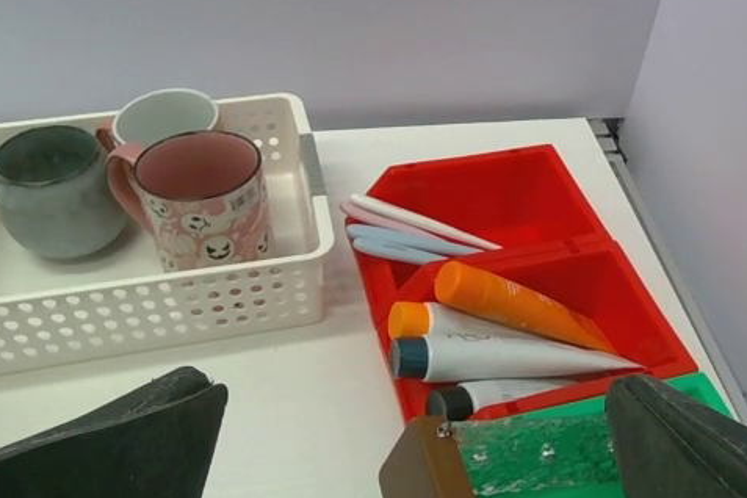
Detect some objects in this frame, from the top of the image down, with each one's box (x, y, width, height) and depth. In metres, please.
1. white mug: [97, 88, 122, 62]; 0.533 m
2. pink mug: [106, 132, 165, 139]; 0.442 m
3. red plastic bin: [355, 144, 254, 180]; 0.592 m
4. toothbrush: [352, 238, 94, 27]; 0.515 m
5. red plastic bin: [393, 240, 304, 180]; 0.496 m
6. orange tube: [434, 262, 183, 92]; 0.434 m
7. white tube: [387, 302, 163, 39]; 0.445 m
8. white tube: [390, 334, 251, 48]; 0.425 m
9. white tube: [426, 379, 150, 41]; 0.408 m

